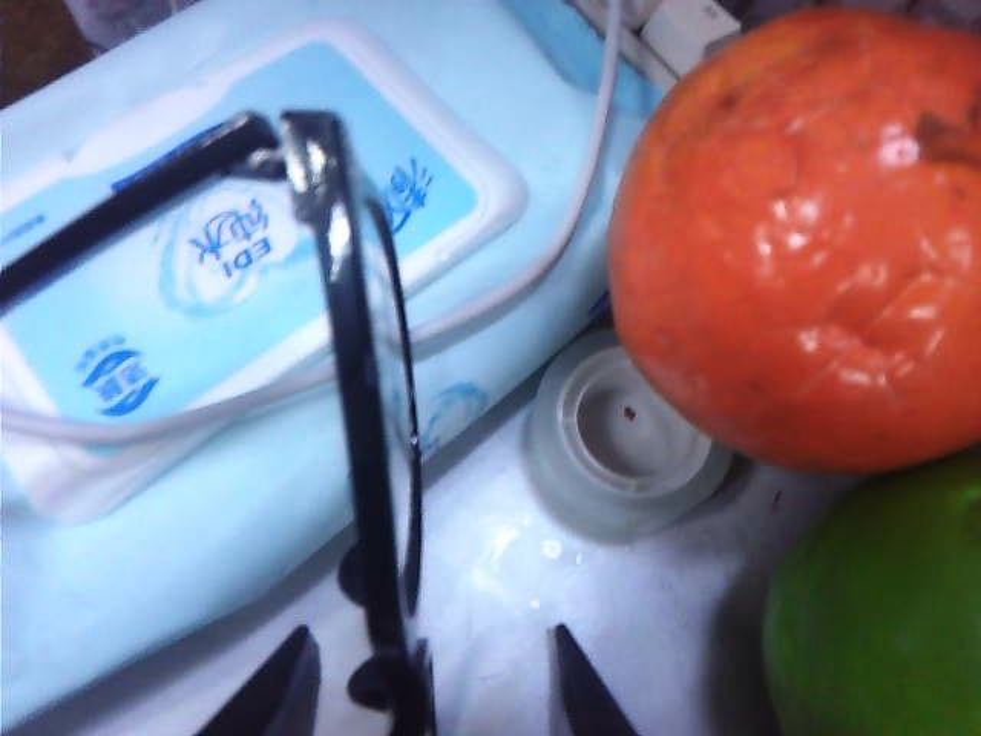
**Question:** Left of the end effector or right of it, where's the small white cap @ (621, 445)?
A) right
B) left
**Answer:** A

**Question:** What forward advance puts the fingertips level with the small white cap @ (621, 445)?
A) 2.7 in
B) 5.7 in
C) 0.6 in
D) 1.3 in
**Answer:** A

